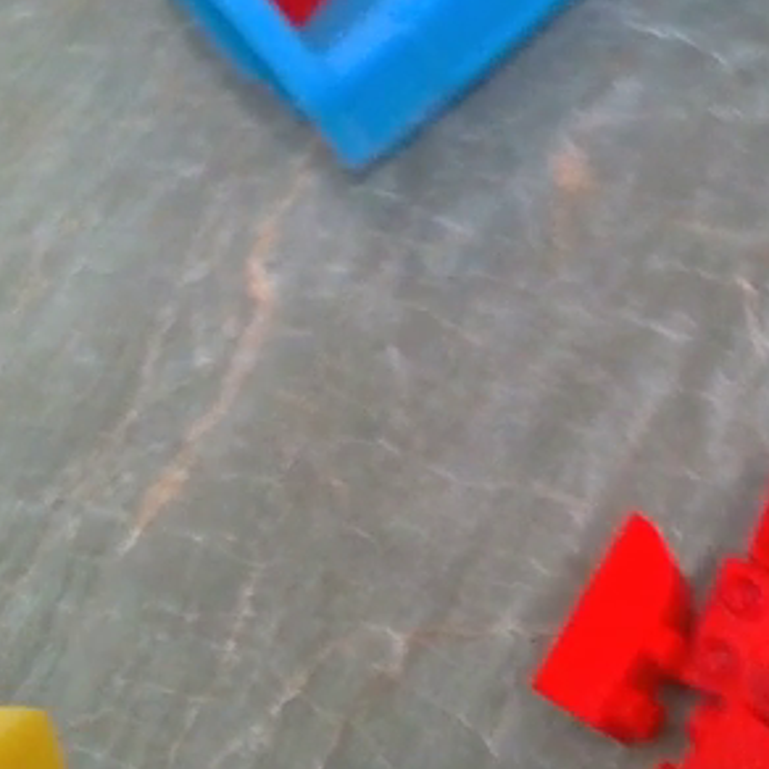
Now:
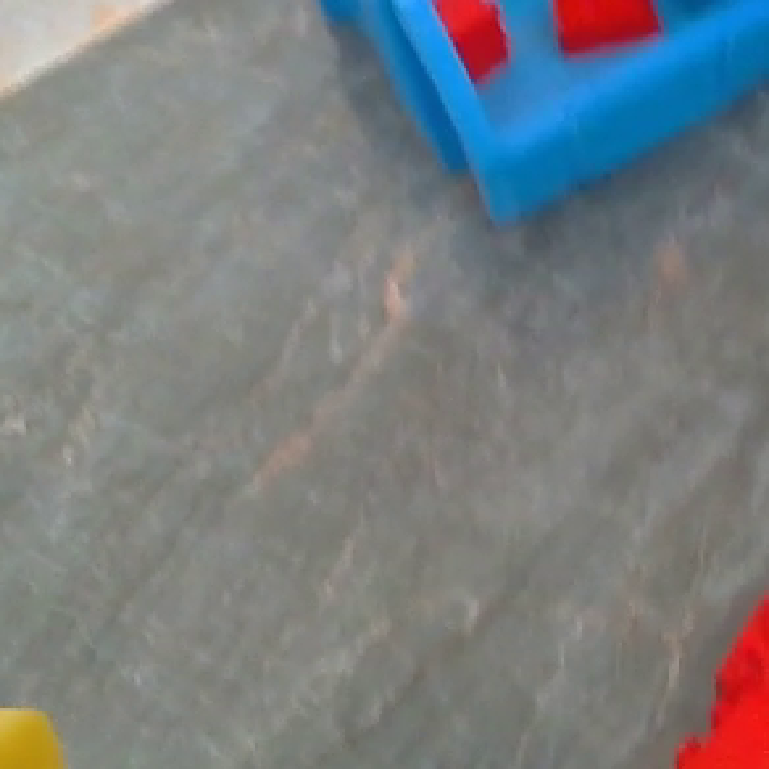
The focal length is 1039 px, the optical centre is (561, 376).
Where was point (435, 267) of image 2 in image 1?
[301, 233]
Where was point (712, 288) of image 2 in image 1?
[624, 193]
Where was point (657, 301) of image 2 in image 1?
[561, 222]
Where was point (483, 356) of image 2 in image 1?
[369, 330]
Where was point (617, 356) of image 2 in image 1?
[524, 299]
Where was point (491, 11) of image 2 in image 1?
out of view
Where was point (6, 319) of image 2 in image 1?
out of view
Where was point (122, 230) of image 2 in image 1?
out of view
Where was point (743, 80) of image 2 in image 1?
out of view
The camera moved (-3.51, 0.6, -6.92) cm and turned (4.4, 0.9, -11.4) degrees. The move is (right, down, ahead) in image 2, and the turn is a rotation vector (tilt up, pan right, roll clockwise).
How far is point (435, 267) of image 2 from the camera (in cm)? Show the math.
Match in image 1: (301, 233)
Lens distortion: small
Without the rotation = (301, 233) rotated by (-4.4, -0.9, 11.4) degrees = (312, 263)
Parallax in x = 312 - 435 = -123 px
Pixels from centre = 312 - 561 = -249 px
Depth = (focal length * move right - pixels from centre * move ahead) / parallax = (1039 * (-3.51) - (-249) * (-6.92)) / (-123) = (-3646.89 - 1723.08) / (-123) = -5369.97 / (-123) = 43.7 cm
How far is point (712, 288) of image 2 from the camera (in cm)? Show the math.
Match in image 1: (624, 193)
Lens distortion: small
Without the rotation = (624, 193) rotated by (-4.4, -0.9, 11.4) degrees = (634, 288)
Parallax in x = 634 - 712 = -78 px
Pixels from centre = 634 - 561 = 73 px
Depth = (focal length * move right - pixels from centre * move ahead) / parallax = (1039 * (-3.51) - 73 * (-6.92)) / (-78) = (-3646.89 - (-505.16)) / (-78) = -3141.73 / (-78) = 40.3 cm
